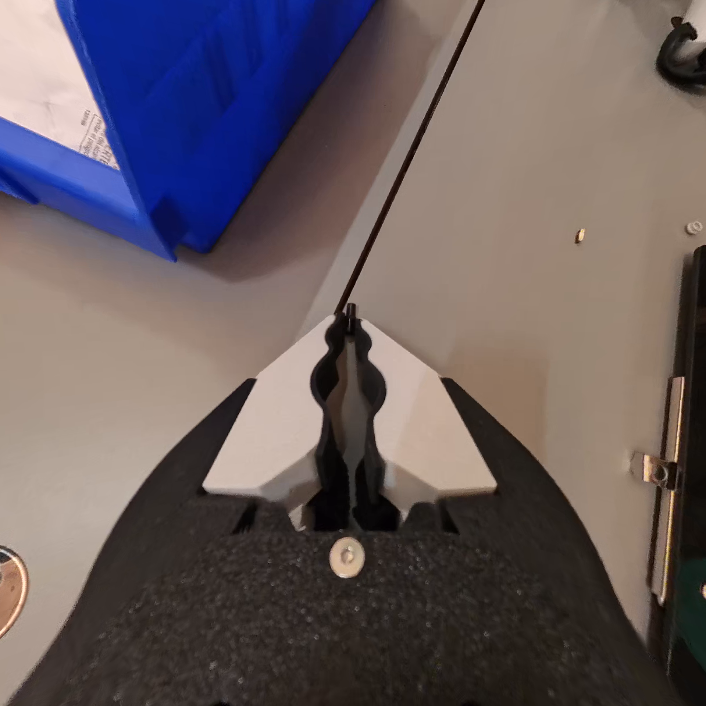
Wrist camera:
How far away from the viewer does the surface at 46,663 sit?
4.2cm.
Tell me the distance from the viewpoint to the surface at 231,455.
7.1cm.
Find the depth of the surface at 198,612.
4.4cm.
